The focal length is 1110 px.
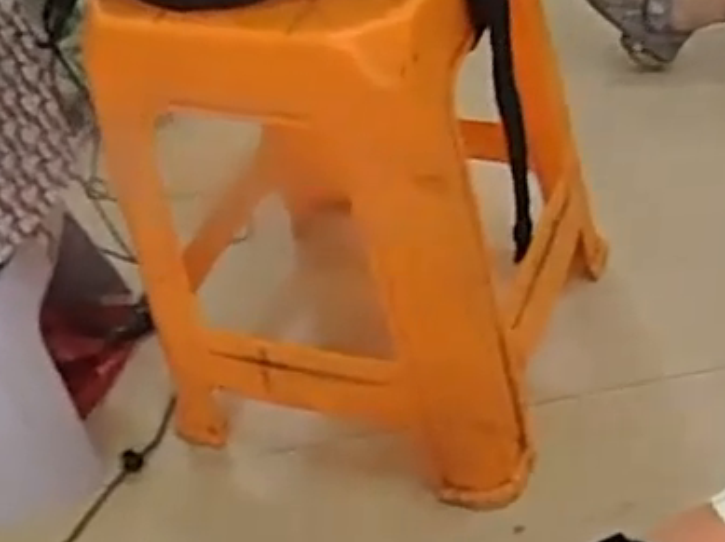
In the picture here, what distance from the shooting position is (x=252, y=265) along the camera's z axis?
130.3 centimetres

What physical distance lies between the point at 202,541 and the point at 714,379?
0.517 metres

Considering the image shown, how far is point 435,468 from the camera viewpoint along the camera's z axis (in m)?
1.041

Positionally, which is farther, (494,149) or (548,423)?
(494,149)

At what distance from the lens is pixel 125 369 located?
119.7 cm

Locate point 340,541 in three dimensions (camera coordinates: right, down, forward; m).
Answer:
(-0.020, 0.249, 1.037)

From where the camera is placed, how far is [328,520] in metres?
1.051

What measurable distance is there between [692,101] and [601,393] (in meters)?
0.490

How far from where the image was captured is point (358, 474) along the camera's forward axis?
1.078m

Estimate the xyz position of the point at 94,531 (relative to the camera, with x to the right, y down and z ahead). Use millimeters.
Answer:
(-258, 251, 1096)

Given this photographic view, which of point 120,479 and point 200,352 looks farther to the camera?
point 120,479

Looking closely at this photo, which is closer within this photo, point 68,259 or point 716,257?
point 716,257

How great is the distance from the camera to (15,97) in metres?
1.002

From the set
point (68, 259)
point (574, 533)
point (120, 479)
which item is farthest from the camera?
point (68, 259)

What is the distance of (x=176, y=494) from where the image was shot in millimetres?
1106

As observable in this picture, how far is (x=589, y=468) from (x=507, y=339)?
0.151 meters

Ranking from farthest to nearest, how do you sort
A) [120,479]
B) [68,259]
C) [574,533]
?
[68,259]
[120,479]
[574,533]

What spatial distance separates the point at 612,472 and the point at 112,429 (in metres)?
0.513

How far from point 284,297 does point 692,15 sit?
0.649 meters

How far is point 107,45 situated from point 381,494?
1.586 ft

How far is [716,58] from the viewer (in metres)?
1.423

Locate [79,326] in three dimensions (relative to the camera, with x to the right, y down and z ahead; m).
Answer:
(-0.330, 0.065, 1.318)

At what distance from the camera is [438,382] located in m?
0.936
